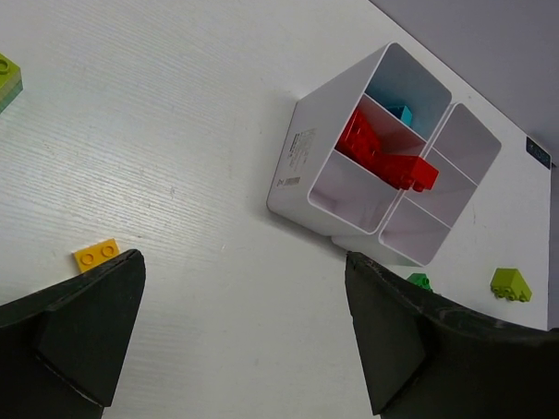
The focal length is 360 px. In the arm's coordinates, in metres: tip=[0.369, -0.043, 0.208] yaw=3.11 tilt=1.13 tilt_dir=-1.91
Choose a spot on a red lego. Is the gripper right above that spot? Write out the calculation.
Red lego: pixel (402, 171)
Where the gripper would land: (129, 266)
Offset right in the picture ≈ 0.205 m
Offset up in the picture ≈ 0.087 m
Picture right, in the arm's axes = (cos(yaw), sin(yaw)) = (cos(3.11), sin(3.11)) = (-1.000, 0.032)
Picture up, in the arm's axes = (-sin(yaw), cos(yaw)) = (-0.032, -1.000)
Move = offset right * picture right + offset up * picture up = 0.205 * (-1.000, 0.032) + 0.087 * (-0.032, -1.000) = (-0.208, -0.080) m
New position = tip + move = (0.369, -0.043) + (-0.208, -0.080) = (0.161, -0.123) m
Distance to move = sqrt((-0.208)^2 + (-0.080)^2) = 0.223 m
Lined up (within 0.02 m)? 0.223 >= 0.02, so no
